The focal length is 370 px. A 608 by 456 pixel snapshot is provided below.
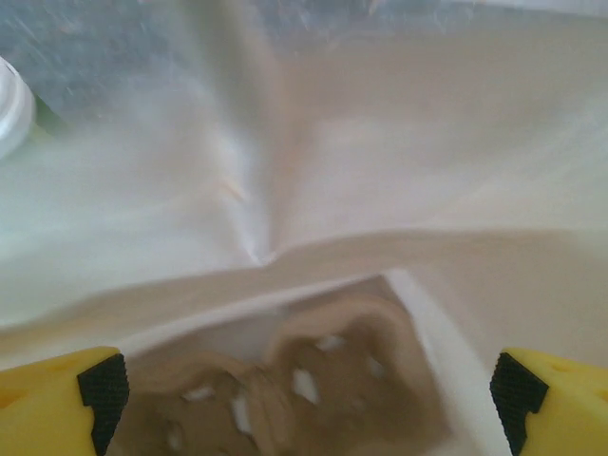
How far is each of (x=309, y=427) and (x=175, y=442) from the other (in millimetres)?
98

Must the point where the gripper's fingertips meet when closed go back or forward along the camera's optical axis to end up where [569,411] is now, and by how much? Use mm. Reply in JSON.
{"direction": "back", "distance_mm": 26}

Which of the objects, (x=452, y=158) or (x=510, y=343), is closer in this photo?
(x=510, y=343)

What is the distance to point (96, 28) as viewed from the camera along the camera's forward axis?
1.429 ft

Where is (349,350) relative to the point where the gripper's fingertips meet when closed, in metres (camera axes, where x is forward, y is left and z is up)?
(0.201, -0.032, -0.064)

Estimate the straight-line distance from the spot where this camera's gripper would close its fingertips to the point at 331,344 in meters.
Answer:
0.21

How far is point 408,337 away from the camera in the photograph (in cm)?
29.6

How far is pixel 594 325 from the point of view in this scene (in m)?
0.29

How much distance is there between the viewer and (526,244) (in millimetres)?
315

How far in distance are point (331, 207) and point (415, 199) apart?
7.7cm

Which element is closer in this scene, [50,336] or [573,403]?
[573,403]

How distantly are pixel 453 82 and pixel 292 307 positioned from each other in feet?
0.90

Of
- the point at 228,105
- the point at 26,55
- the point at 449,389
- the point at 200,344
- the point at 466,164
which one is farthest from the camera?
the point at 26,55

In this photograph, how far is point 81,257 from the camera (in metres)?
0.34

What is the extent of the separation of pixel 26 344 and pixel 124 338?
90mm

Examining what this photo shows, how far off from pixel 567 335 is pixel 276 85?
0.35 metres

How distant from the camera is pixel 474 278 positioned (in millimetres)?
309

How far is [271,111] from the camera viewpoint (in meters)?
0.38

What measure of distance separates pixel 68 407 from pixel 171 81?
39.4 centimetres

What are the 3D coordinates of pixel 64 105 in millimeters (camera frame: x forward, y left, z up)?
(403, 267, 130)

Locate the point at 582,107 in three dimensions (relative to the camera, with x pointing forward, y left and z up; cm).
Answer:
(35.1, -26.3, 11.2)

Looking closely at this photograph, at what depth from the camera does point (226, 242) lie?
1.104 feet

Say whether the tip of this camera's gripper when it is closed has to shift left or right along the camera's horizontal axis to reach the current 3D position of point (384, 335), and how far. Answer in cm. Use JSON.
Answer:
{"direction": "right", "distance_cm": 6.1}

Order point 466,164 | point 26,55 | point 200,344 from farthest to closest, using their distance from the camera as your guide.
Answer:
1. point 26,55
2. point 466,164
3. point 200,344

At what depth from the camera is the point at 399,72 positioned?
38.1cm

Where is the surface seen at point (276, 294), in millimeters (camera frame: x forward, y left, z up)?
(318, 26, -59)
